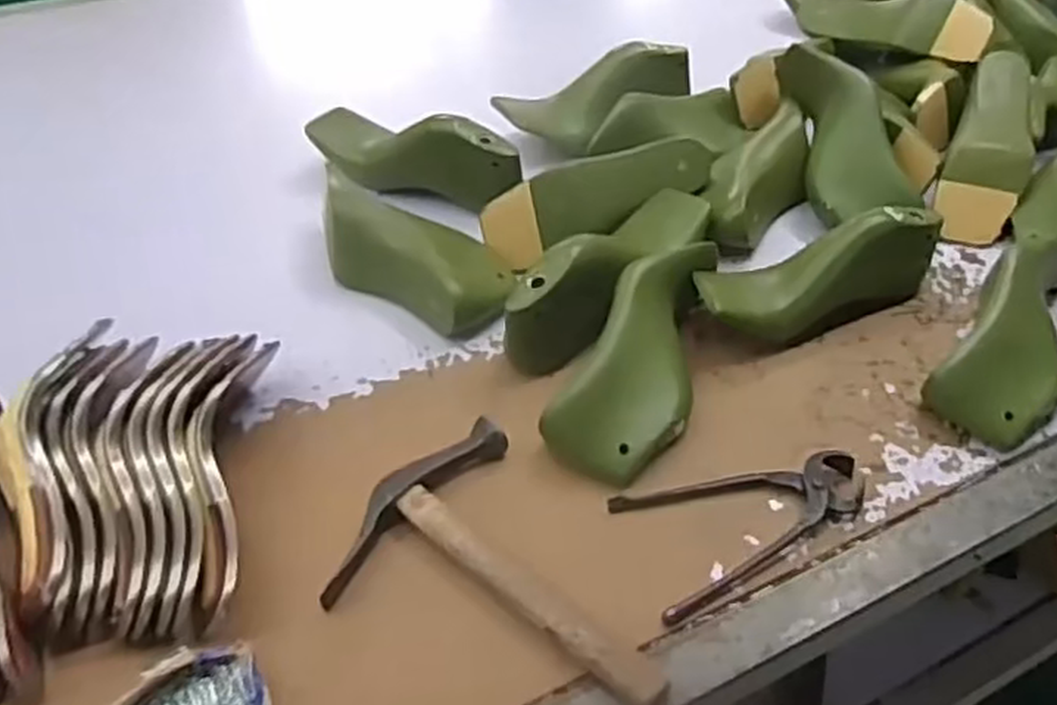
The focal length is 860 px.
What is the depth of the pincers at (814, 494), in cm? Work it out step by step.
Edge pixels: (608, 511), (864, 481)
Real size ≈ 17.3 cm
Apparent size = √((864 - 608)² + (511 - 481)²) = 258 px
Depth = focal length × real size / apparent size = 860 × 17.3 / 258 = 57.7 cm
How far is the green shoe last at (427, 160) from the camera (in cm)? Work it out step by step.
Edge pixels: (305, 131), (522, 175)
Real size ≈ 20.7 cm
Apparent size = √((522 - 305)² + (175 - 131)²) = 221 px
Depth = focal length × real size / apparent size = 860 × 20.7 / 221 = 80.6 cm
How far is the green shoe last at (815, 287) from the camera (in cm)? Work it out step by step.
Edge pixels: (703, 311), (939, 225)
Real size ≈ 20.3 cm
Apparent size = √((939 - 703)² + (311 - 225)²) = 251 px
Depth = focal length × real size / apparent size = 860 × 20.3 / 251 = 69.6 cm
